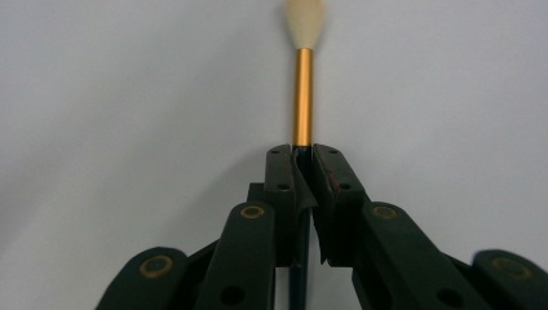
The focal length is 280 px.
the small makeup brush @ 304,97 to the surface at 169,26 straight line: 2 inches
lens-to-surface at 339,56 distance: 4 inches
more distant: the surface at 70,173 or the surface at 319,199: the surface at 70,173
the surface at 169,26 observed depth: 4 inches
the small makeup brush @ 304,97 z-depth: 4 inches
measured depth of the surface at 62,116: 4 inches
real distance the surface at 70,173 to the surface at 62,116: 1 inch
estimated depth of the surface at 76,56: 4 inches
